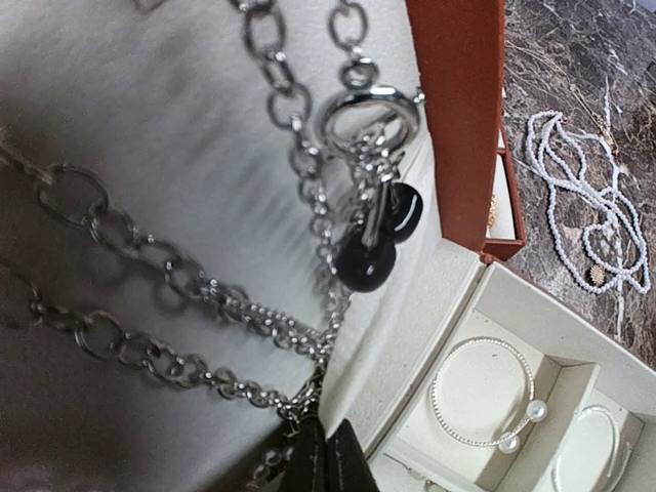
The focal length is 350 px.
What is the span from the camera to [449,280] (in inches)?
4.25

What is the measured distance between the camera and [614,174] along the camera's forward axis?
0.648 feet

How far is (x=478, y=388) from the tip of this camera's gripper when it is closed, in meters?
0.089

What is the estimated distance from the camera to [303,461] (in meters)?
0.069

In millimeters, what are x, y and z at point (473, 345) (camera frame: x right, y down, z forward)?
(71, 46, 148)

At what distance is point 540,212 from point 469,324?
10.1 cm

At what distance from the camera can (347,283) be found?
68 mm

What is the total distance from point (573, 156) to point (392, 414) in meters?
0.225

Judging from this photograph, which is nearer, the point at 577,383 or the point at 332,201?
the point at 332,201

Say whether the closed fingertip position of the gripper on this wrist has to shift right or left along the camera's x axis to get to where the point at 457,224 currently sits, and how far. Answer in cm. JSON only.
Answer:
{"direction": "right", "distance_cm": 4.2}

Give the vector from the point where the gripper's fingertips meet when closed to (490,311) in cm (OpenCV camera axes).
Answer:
(7.5, -2.5, 5.3)

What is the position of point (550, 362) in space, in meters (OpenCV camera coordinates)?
(0.114, 0.057, 0.141)

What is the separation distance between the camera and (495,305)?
0.464 ft

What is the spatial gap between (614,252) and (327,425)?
22.2 centimetres

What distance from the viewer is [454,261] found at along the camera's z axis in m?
0.109

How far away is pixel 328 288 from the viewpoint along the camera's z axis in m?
0.072

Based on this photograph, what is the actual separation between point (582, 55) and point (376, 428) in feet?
1.242

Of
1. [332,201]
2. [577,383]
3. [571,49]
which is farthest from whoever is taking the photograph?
[571,49]

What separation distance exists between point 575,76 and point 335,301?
1.074 feet

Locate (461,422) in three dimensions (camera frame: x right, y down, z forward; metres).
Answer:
(0.067, 0.082, 0.142)

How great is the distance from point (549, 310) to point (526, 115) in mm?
170

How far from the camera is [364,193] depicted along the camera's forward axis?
0.065 meters

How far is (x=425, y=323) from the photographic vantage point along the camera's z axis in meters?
0.106

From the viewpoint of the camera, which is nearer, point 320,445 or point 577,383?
point 320,445

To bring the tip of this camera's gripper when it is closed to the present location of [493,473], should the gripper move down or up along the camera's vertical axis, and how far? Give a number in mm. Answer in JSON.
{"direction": "down", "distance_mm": 55}

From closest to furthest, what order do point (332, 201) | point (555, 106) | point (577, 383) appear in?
point (332, 201), point (577, 383), point (555, 106)

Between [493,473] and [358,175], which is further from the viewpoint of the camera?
[493,473]
